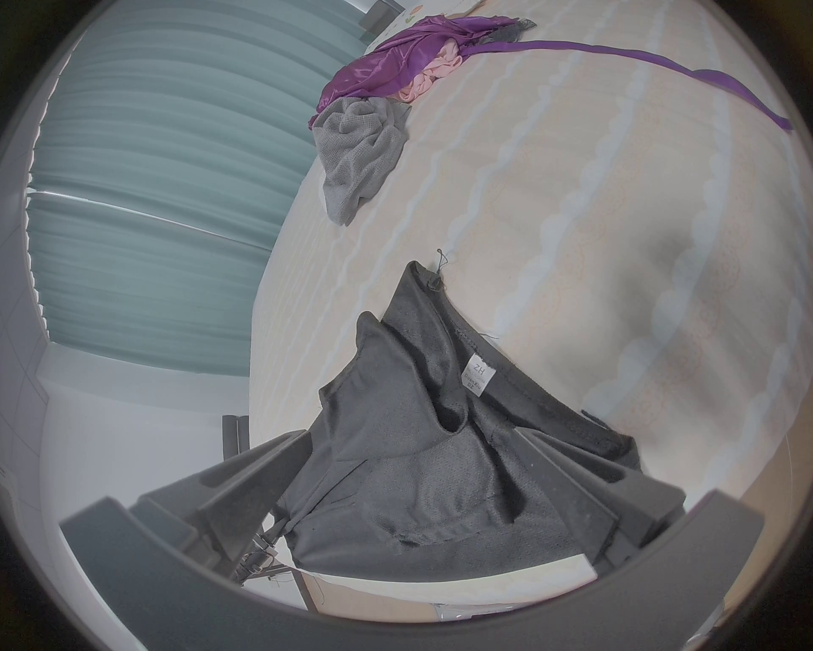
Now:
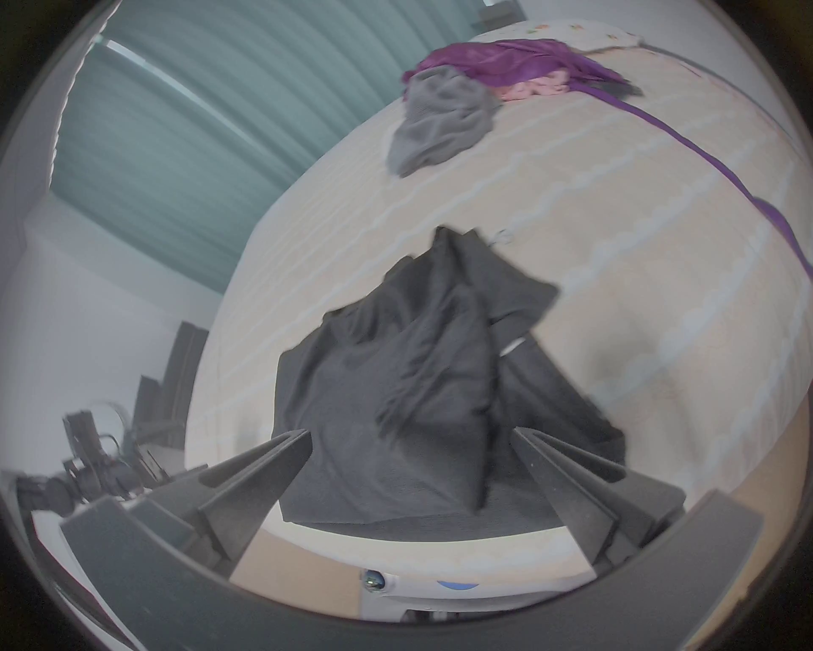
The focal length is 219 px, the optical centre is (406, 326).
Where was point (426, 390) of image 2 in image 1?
[422, 446]
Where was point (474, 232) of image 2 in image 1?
[416, 266]
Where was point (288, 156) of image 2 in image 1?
[256, 232]
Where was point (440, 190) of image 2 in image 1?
[380, 226]
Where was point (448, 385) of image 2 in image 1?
[438, 438]
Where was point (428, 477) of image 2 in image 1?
[447, 526]
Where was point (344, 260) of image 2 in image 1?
[327, 326]
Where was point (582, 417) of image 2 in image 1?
[581, 439]
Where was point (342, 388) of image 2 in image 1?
[358, 455]
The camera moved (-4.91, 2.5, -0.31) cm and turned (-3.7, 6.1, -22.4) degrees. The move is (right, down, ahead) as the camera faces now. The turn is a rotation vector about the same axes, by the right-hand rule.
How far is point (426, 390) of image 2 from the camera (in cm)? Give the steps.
In image 1: (422, 446)
Lens distortion: too large to triangulate
Depth by eye ≈ 14.9 cm
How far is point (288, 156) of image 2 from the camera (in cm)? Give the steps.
In image 1: (256, 232)
Lens distortion: too large to triangulate
Depth by eye ≈ 112.0 cm
